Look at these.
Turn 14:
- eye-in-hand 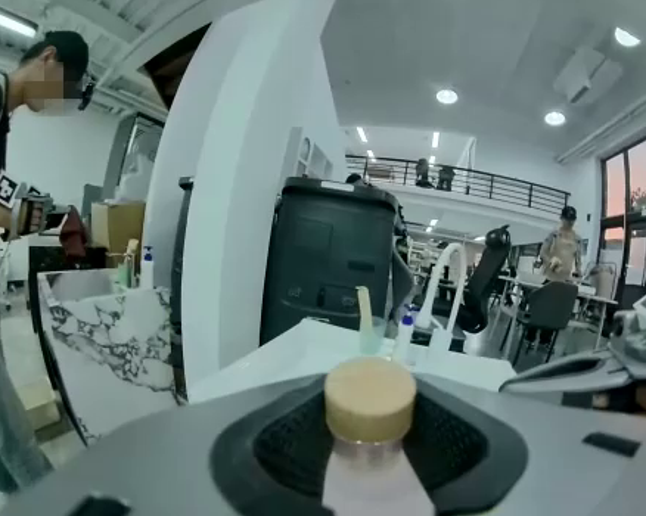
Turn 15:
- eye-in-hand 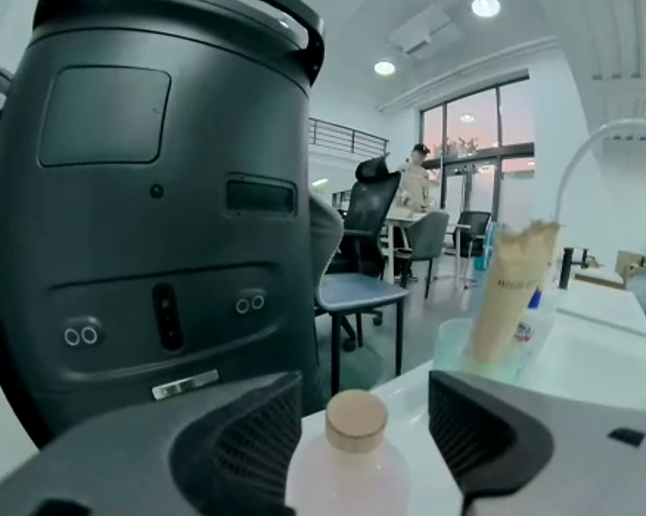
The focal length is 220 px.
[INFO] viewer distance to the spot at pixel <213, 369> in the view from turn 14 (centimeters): 71.7
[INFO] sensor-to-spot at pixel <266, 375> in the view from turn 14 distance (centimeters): 43.5
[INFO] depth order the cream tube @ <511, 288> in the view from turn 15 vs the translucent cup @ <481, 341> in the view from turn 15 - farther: translucent cup
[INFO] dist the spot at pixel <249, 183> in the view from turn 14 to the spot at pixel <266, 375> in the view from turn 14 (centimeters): 57.8
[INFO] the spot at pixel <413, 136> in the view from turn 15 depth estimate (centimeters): 590.9
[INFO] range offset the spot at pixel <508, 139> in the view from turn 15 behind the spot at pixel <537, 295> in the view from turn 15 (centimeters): 327.7
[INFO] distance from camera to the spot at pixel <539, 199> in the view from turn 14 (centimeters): 426.0
